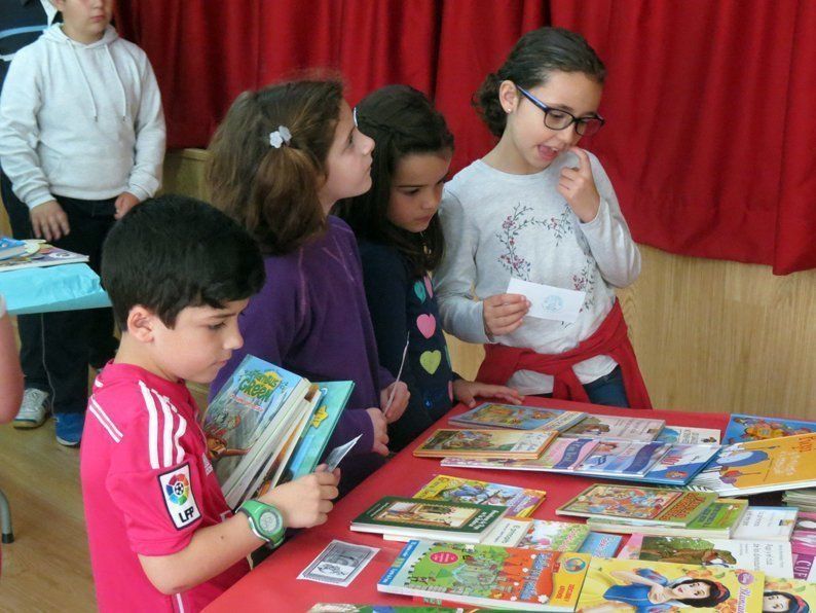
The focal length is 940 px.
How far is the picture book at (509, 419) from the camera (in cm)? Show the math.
Edge pixels: (454, 415), (578, 422)
True size ≈ 24.2 cm
Size in pixels = √((578 − 454)² + (422 − 415)²) = 124 px
Depth = focal length × true size / size in pixels = 940 × 24.2 / 124 = 183.5 cm
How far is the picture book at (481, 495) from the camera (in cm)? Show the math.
Edge pixels: (422, 487), (539, 506)
True size ≈ 18.9 cm
Size in pixels = √((539 − 422)² + (506 − 487)²) = 119 px
Depth = focal length × true size / size in pixels = 940 × 18.9 / 119 = 149.3 cm
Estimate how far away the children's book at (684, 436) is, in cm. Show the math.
Edge pixels: (659, 434), (720, 438)
True size ≈ 11.4 cm
Size in pixels = √((720 − 659)² + (438 − 434)²) = 61 px
Depth = focal length × true size / size in pixels = 940 × 11.4 / 61 = 175.7 cm
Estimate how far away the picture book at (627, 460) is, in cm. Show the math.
Edge pixels: (573, 473), (670, 445)
True size ≈ 16.9 cm
Size in pixels = √((670 − 573)² + (473 − 445)²) = 101 px
Depth = focal length × true size / size in pixels = 940 × 16.9 / 101 = 157.3 cm
